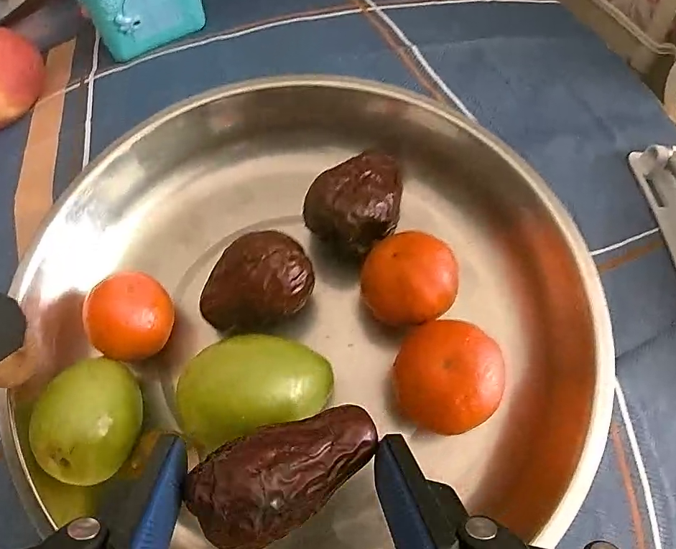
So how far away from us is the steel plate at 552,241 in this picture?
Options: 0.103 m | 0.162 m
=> 0.162 m
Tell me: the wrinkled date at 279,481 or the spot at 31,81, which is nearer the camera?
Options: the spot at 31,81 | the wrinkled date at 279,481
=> the wrinkled date at 279,481
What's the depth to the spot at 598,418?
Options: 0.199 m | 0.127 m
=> 0.127 m
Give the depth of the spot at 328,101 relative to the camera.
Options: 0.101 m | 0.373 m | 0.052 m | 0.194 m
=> 0.194 m
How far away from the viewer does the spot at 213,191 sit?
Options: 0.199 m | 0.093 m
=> 0.199 m
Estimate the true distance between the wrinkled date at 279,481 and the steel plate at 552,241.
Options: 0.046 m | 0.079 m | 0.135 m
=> 0.135 m
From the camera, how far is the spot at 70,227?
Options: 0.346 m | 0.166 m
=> 0.166 m
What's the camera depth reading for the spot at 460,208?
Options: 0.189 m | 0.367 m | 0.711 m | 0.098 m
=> 0.189 m
